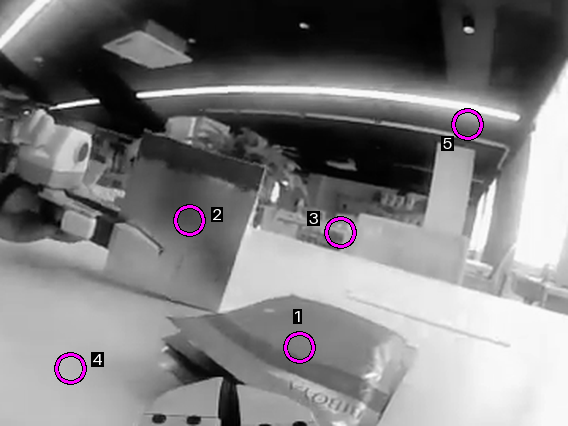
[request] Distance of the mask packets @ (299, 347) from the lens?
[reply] 0.20 metres
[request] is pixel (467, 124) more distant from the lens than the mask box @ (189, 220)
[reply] yes
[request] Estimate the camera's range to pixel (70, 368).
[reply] 0.15 metres
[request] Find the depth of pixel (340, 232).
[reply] 3.45 metres
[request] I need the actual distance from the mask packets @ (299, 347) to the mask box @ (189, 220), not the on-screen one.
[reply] 0.16 metres
